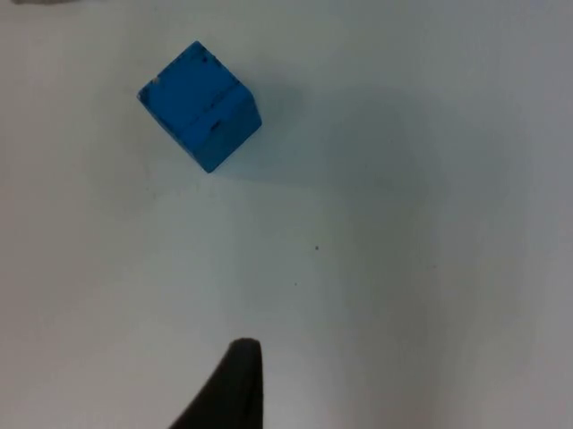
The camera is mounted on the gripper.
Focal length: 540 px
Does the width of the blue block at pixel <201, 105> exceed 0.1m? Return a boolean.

false

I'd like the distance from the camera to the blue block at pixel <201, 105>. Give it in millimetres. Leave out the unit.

315

